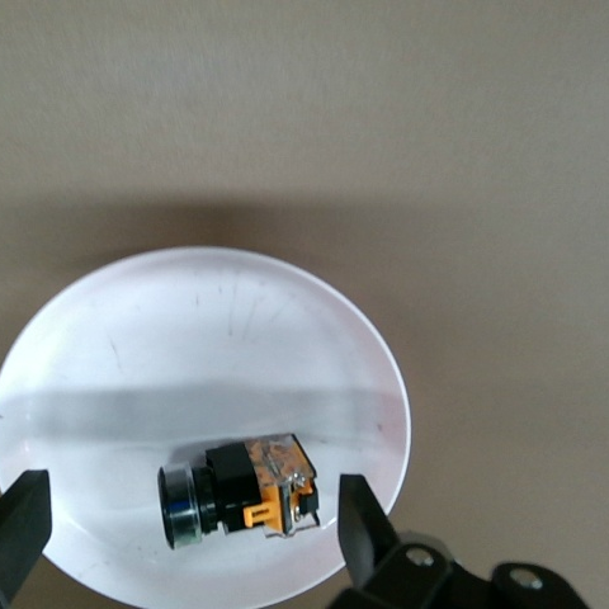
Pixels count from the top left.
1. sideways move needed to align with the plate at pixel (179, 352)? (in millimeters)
12mm left
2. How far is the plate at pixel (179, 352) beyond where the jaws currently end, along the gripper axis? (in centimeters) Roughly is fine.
~6cm
